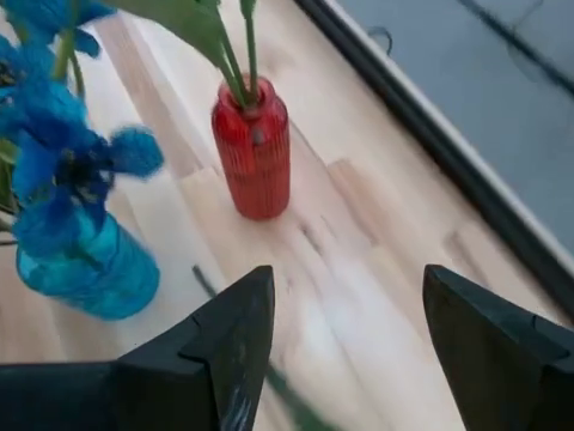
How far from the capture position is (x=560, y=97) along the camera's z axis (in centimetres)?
155.3

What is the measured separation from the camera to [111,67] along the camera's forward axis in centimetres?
43.4

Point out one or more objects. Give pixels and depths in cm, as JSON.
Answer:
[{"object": "red vase", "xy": [251, 151], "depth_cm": 25.8}]

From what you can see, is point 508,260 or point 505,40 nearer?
point 508,260

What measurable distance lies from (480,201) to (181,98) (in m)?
0.316

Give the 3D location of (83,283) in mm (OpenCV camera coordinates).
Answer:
(-127, 42, 249)

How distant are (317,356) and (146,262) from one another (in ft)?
0.504

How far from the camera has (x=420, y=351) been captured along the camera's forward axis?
298 mm

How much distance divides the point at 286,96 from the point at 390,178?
14.4 centimetres

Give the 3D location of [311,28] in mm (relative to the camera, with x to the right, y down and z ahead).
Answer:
(30, -224, 460)

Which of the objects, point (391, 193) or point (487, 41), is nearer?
point (391, 193)

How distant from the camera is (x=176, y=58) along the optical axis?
0.439m

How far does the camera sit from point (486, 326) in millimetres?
71

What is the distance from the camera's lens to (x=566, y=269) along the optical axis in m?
0.310

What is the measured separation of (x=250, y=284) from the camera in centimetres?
9.1

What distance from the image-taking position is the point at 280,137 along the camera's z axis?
260 millimetres

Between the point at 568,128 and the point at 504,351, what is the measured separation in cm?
182.8
